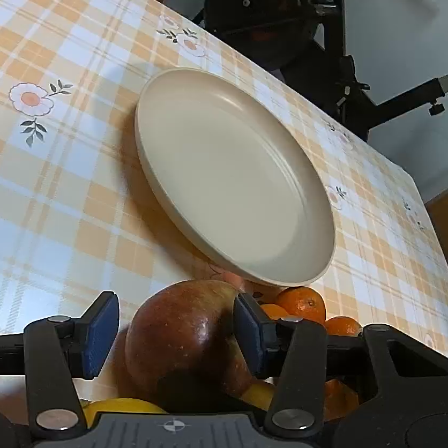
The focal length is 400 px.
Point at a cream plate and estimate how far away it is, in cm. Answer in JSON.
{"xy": [235, 181], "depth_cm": 31.4}
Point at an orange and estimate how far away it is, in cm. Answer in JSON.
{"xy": [304, 302], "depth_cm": 24.5}
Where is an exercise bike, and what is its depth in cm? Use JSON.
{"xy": [268, 2], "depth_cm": 126.0}
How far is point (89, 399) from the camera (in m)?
0.169
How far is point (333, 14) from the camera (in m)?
1.142
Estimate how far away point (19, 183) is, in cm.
20.9
